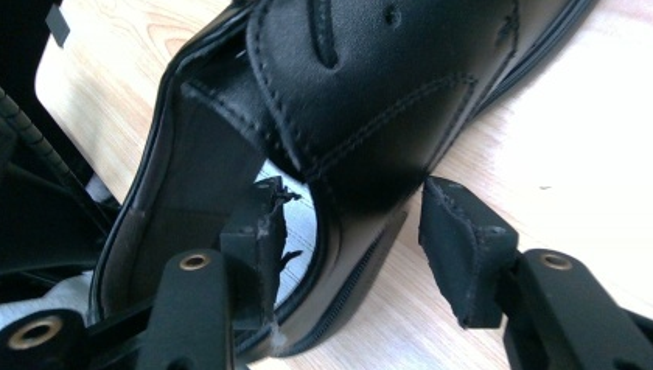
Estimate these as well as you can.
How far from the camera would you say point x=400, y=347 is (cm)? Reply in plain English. Depth: 15.7 cm.
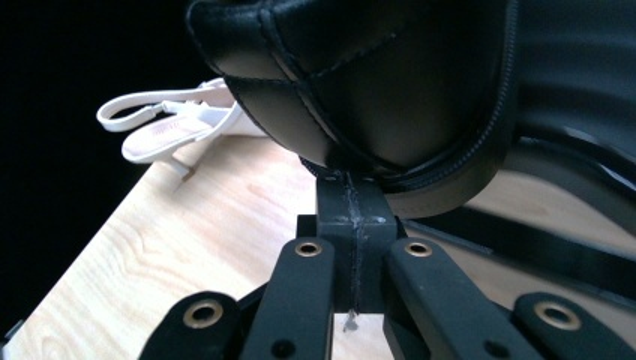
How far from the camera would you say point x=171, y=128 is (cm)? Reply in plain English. Depth: 32.7 cm.
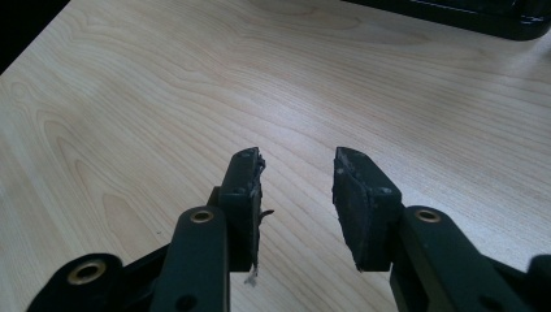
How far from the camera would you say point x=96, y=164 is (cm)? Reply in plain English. Depth: 25.0 cm.
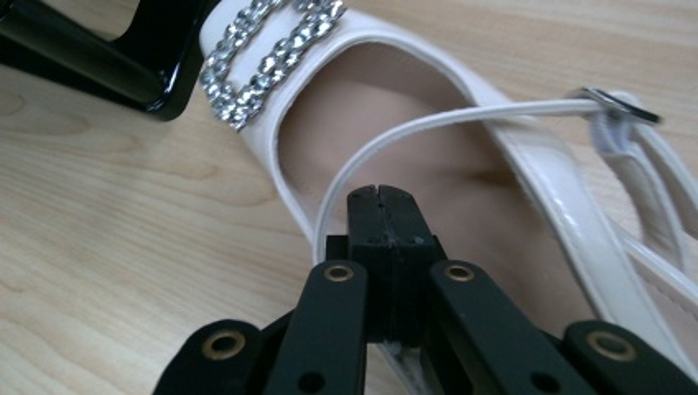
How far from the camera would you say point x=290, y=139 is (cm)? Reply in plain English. Depth: 16.5 cm.
